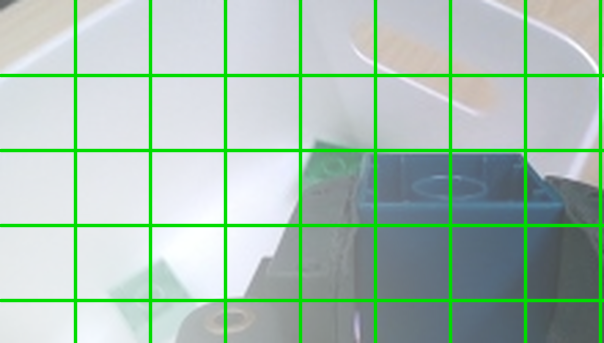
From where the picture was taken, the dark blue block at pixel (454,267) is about 9.1 centimetres away.
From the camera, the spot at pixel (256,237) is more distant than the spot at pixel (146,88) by 6.7 centimetres.
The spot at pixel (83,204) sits 28.2 centimetres from the camera.
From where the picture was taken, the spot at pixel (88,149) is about 26.8 centimetres away.
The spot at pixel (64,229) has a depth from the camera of 27.8 centimetres.
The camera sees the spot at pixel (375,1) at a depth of 28.5 centimetres.
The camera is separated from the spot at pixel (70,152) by 26.1 centimetres.
